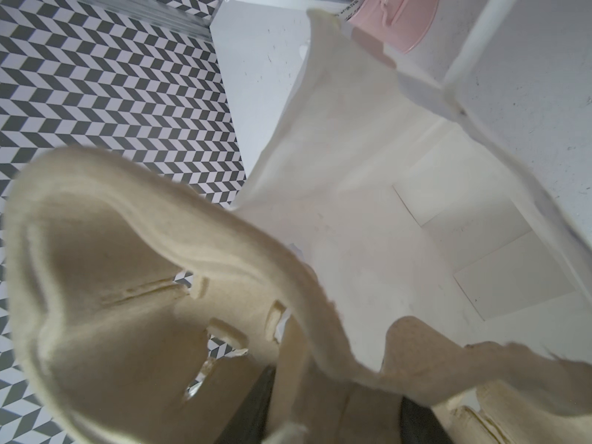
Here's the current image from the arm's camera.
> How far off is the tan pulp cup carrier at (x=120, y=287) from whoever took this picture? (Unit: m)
0.084 m
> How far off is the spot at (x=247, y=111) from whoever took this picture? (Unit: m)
0.583 m
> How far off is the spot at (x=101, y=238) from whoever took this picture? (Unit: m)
0.073 m
